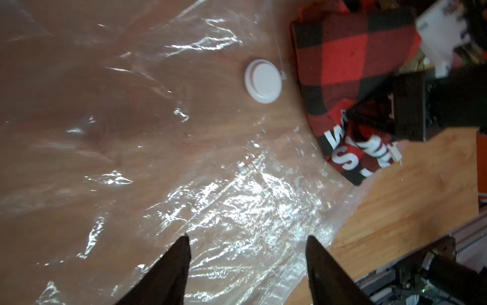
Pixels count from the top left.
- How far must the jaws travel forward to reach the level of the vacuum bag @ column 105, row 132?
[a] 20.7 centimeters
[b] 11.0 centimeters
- [b]
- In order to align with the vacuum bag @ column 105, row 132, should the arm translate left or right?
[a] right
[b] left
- [b]
